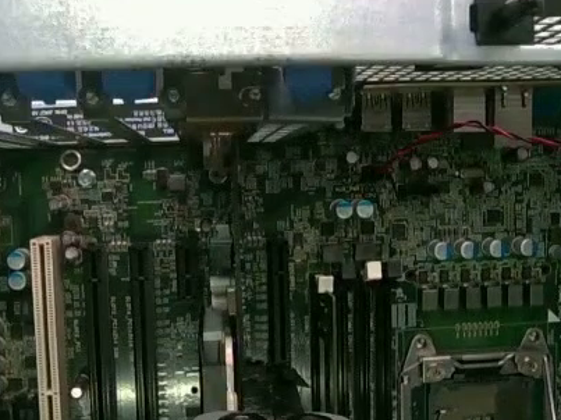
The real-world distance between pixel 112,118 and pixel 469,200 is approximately 7.1 in.
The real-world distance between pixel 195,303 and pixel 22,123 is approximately 5.2 in.
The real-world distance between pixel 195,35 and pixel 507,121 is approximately 6.9 in.
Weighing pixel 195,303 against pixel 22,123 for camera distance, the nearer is pixel 22,123.
